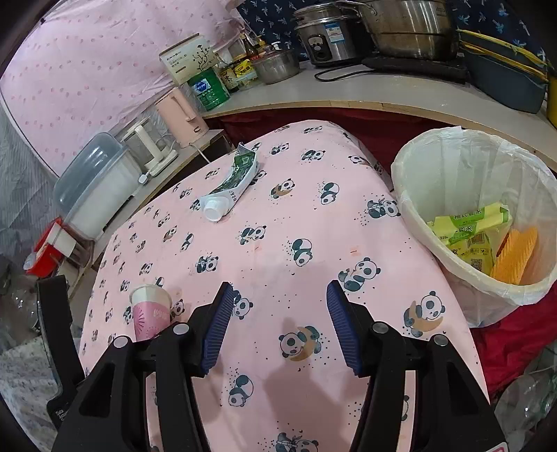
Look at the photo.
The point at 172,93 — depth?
I'd say 59.7 cm.

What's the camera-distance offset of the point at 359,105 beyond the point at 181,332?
The point at 359,105 sits 25.7 cm further back.

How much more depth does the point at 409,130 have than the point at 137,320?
by 14.5 cm

